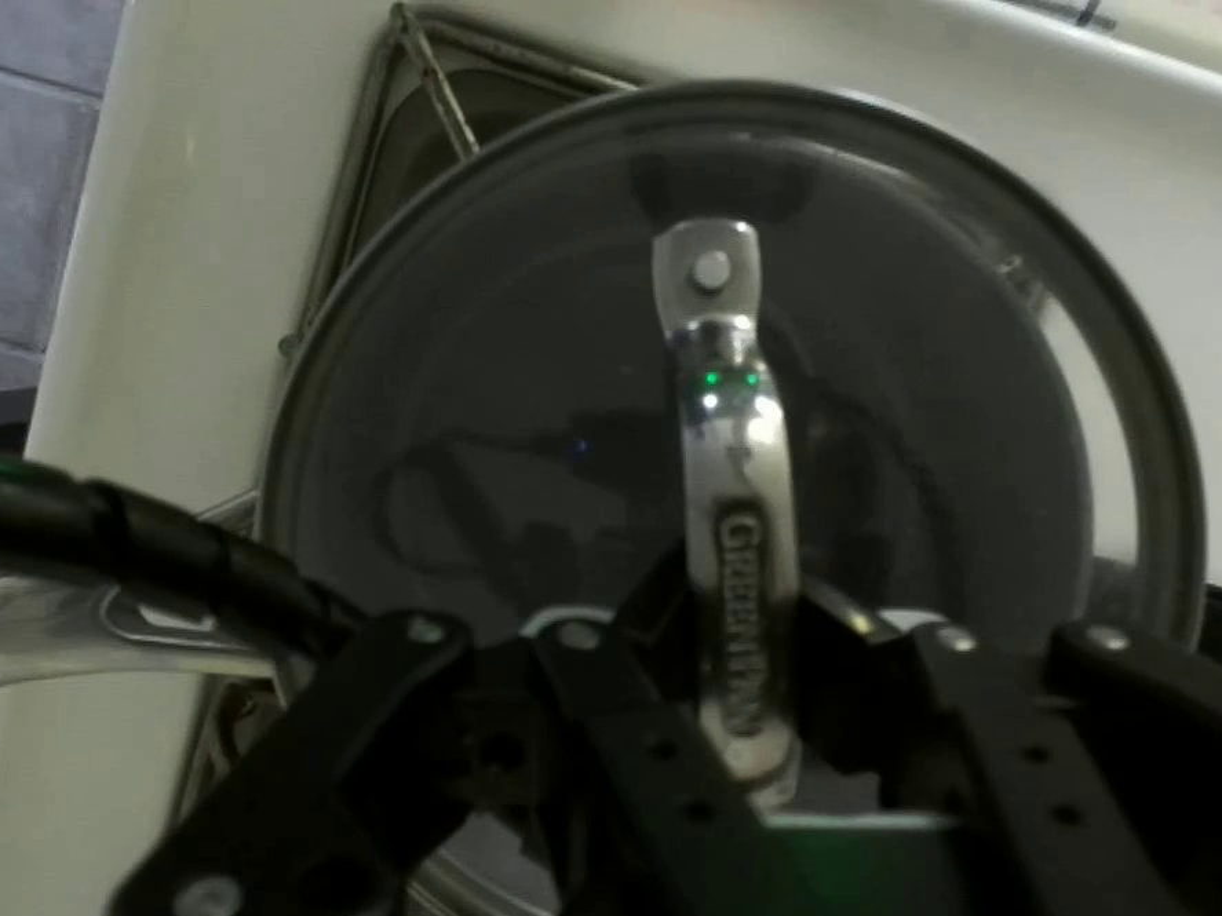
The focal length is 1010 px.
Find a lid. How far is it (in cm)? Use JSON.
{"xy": [470, 497], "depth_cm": 19.4}
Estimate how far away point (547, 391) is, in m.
0.190
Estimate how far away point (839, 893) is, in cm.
8.3
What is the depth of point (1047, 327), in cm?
18.8
